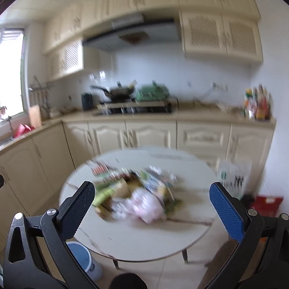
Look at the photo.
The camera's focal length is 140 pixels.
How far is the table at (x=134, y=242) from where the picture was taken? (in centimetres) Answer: 25.7
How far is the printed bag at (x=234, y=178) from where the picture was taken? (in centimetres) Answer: 90.3
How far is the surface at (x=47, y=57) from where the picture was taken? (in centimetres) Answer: 134.8
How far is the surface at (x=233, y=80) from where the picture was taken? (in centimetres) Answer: 112.7
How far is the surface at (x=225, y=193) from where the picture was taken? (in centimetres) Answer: 8.3
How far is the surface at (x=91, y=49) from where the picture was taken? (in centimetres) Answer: 131.3
